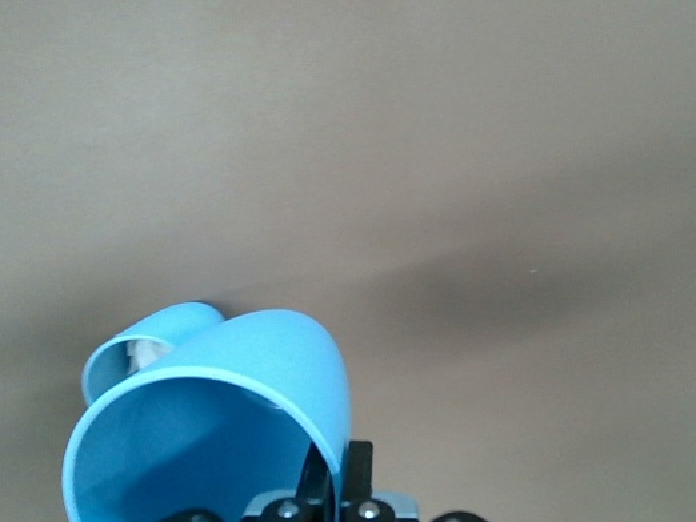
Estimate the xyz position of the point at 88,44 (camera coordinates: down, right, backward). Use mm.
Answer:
(-155, -186, -387)

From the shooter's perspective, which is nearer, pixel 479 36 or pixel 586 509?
pixel 479 36

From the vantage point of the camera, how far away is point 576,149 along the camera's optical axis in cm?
38.4

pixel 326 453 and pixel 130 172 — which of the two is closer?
pixel 326 453

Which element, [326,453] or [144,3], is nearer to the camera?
[326,453]

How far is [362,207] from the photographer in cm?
40.3

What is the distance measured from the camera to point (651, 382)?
1.393ft

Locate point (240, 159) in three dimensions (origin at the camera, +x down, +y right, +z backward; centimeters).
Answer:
(-7.7, -8.1, -40.0)

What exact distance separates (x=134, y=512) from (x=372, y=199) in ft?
0.929

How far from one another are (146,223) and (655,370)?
1.444 feet

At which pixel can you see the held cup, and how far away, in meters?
(202, 458), 0.201 meters

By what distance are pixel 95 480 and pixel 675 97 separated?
42.7 centimetres

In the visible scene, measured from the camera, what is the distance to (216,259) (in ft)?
1.378

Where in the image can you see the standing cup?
(148, 350)

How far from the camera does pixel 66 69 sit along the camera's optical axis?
39.2 centimetres

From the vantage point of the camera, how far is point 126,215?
1.365 feet

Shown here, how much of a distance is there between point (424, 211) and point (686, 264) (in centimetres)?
21.7

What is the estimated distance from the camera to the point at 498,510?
46.3 centimetres

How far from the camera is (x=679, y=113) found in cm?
37.3
